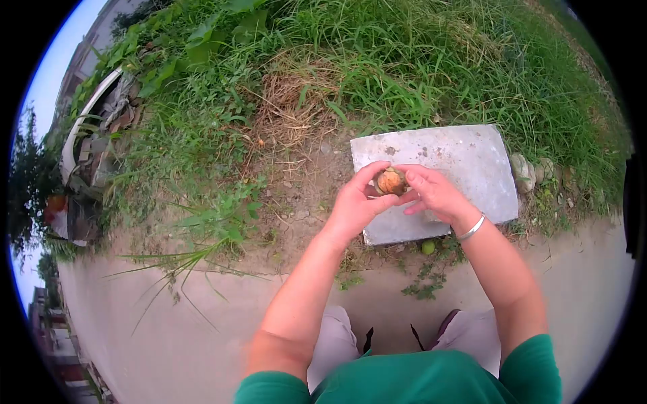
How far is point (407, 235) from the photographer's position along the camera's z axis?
0.425 m

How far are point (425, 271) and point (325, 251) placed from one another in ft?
1.497

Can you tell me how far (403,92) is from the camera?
0.503 metres

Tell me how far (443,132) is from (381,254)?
0.404m

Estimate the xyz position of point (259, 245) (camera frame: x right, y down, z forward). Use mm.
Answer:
(-231, 140, 704)

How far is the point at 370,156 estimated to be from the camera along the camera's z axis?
1.528 feet

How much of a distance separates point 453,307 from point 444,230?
351 mm

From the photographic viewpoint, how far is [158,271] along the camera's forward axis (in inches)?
32.35

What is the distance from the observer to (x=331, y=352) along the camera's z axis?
302 millimetres

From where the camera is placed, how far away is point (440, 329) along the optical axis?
507mm

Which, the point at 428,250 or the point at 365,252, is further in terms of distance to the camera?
the point at 365,252

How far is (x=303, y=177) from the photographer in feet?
2.349

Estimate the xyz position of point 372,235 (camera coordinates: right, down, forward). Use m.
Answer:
(0.106, 0.065, 0.444)

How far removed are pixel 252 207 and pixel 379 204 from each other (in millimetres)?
401

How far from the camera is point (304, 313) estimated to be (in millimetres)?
259

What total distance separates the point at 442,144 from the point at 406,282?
429mm

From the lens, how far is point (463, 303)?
52.4cm

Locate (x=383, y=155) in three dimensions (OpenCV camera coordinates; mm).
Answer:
(139, -117, 457)

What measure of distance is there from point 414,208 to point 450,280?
416 millimetres
